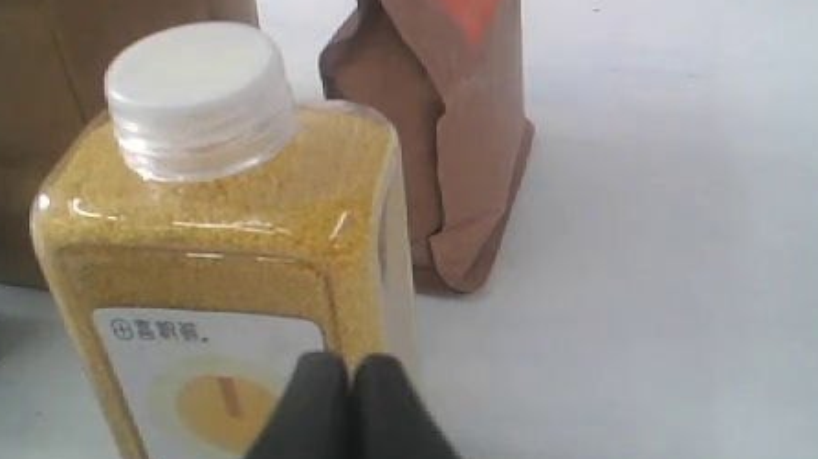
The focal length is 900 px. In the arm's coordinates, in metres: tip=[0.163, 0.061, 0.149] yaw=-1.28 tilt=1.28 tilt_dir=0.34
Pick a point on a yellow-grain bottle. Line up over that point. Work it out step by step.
Yellow-grain bottle: pixel (224, 276)
Spot straight below the gripper: below the picture
Offset right in the picture ≈ -0.030 m
Offset up in the picture ≈ 0.071 m
Picture right, in the arm's axes = (cos(yaw), sin(yaw)) = (cos(-1.28), sin(-1.28)) = (0.287, -0.958)
Picture up, in the arm's axes = (-sin(yaw), cos(yaw)) = (0.958, 0.287)
Move = offset right · picture right + offset up · picture up = -0.030 · (0.287, -0.958) + 0.071 · (0.958, 0.287) = (0.059, 0.049) m
New position = tip + move = (0.163, 0.061) + (0.059, 0.049) = (0.222, 0.110) m
Length of the move = √(0.059² + 0.049²) = 0.077 m
Lined up before moving (within 0.02 m)? 0.077 ≥ 0.02, so no
